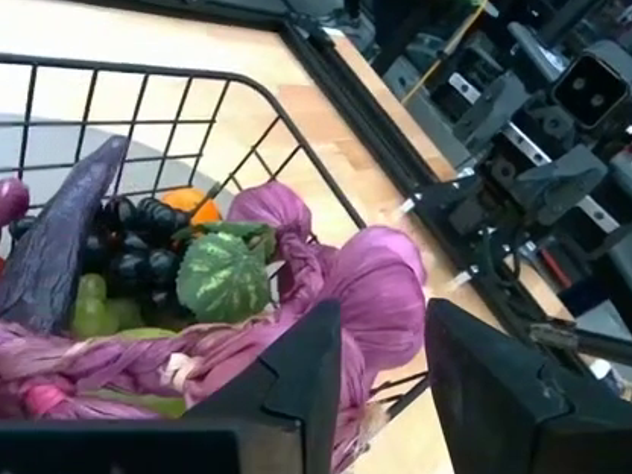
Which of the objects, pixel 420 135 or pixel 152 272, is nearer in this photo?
pixel 152 272

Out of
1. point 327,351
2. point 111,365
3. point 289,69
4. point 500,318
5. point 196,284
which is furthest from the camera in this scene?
point 289,69

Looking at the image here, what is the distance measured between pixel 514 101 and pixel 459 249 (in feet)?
0.71

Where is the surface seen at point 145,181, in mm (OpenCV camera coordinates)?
(-141, -46, 410)

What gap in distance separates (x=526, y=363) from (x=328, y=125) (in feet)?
1.97

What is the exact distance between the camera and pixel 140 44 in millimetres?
532

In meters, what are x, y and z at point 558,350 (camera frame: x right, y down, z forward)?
(0.283, 0.132, 0.561)

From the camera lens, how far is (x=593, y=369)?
0.58 meters

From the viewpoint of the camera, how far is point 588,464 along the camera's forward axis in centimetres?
4.7

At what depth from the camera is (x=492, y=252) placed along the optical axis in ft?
1.92

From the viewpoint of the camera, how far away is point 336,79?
2.370 feet

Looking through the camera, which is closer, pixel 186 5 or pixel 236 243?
pixel 236 243

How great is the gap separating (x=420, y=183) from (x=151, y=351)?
54.8 centimetres

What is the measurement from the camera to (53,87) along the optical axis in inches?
16.75

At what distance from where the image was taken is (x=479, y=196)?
0.56 meters

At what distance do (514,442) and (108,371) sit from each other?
5.26 inches

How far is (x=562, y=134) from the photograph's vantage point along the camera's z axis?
1.290 ft

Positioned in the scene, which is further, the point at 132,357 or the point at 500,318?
the point at 500,318

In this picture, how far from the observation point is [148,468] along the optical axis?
35 mm

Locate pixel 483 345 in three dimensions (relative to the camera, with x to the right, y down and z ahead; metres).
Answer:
(0.028, 0.018, 0.080)

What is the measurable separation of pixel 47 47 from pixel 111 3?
0.12 meters

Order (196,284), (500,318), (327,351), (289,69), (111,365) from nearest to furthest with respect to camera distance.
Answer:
1. (327,351)
2. (111,365)
3. (196,284)
4. (500,318)
5. (289,69)

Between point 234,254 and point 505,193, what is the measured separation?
379 mm
